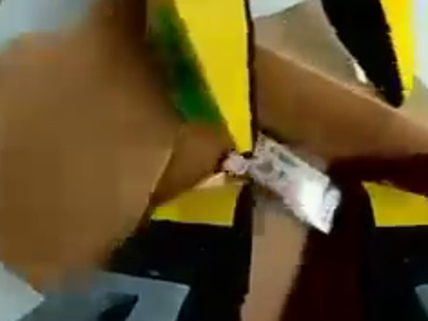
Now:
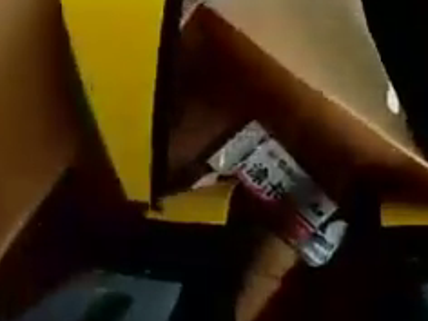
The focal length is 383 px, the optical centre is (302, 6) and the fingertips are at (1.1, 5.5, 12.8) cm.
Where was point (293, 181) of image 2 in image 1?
[292, 166]
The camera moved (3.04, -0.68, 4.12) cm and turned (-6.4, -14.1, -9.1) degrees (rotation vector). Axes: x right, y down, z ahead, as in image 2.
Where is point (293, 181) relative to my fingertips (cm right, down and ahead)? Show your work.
Match in image 1: (292, 166)
Lens distortion: large, but it mostly cancels out here
With the camera's turn undone = (292, 166) rotated by (6.4, 14.1, 9.1) degrees = (364, 124)
Shift in x = 364 - 293 = 71 px
Pixels from centre = 364 - 302 = 62 px
Depth = (focal length × move right - pixels from centre × move ahead) / shift = (383 × 3.04 - 62 × 4.12) / 71 = (1164.32 - 255.44) / 71 = 908.88 / 71 = 12.8 cm
Right of the camera ≈ -0.3 cm
Down from the camera ≈ 6.3 cm
From the fingertips = (right, down, depth) - fingertips = (-0.3, 6.3, 12.8) - (1.1, 5.5, 12.8) = (-1.4, 0.8, 0.0) cm
If I closed now, would that point be between the fingertips? yes
